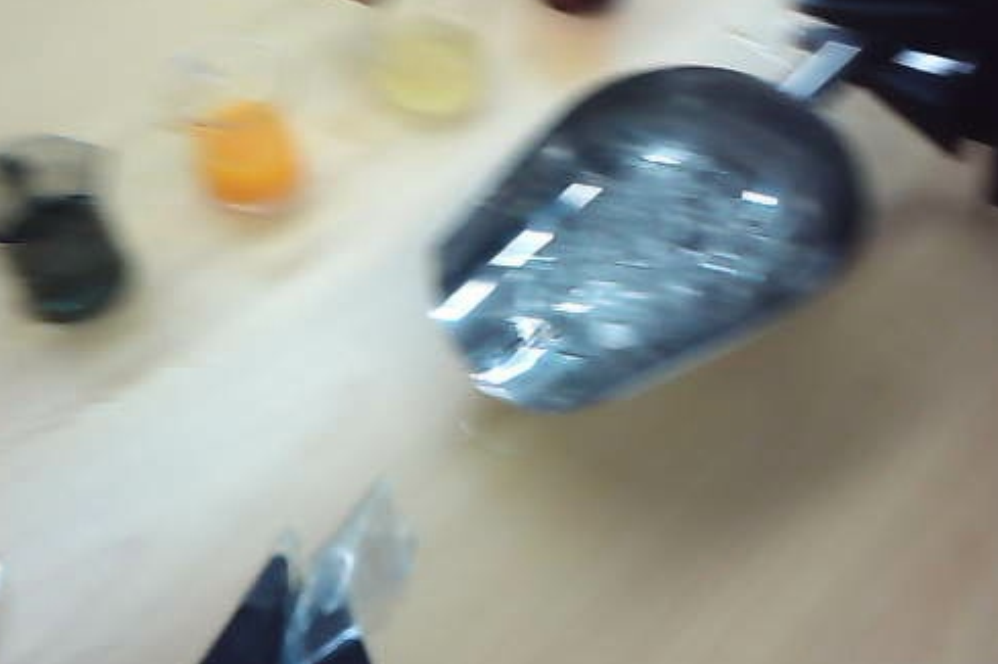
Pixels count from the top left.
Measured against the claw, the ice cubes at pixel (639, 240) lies right.
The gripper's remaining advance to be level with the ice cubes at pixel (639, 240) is 9.1in.
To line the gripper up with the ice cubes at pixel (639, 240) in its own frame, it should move 3.9in to the right and 3.6in down.
